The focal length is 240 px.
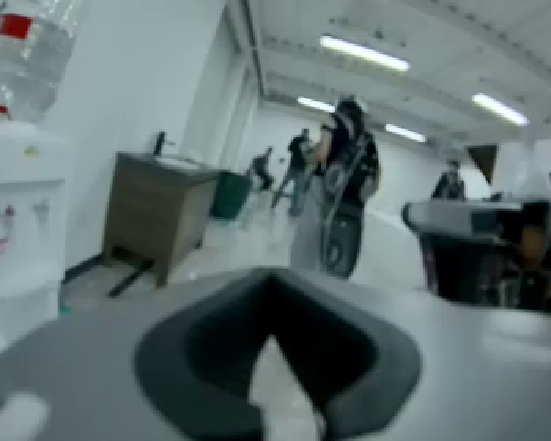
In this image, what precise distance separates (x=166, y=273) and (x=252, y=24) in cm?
332.3

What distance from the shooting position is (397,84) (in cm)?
329.6

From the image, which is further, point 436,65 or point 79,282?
point 436,65

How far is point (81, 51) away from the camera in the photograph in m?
0.635

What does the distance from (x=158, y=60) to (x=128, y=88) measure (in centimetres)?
32.8

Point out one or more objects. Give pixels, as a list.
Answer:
- dispenser (8,219)

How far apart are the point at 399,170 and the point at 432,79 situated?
1.945m

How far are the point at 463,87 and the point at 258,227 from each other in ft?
13.122

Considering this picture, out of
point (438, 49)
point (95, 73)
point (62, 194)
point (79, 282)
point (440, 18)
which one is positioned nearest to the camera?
point (62, 194)

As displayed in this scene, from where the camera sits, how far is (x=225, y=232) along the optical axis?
2653 millimetres

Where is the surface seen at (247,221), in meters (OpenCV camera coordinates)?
(-0.371, 0.016, 3.258)

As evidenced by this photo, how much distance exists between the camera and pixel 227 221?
3.020 metres

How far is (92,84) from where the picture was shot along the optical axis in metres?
0.784

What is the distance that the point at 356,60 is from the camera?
122.73 inches

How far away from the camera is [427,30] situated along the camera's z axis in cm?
191.4

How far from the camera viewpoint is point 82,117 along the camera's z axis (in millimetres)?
823

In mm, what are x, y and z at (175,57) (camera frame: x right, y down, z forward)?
(-730, -1125, 1336)

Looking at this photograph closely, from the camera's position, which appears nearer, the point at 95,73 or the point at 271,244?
the point at 95,73
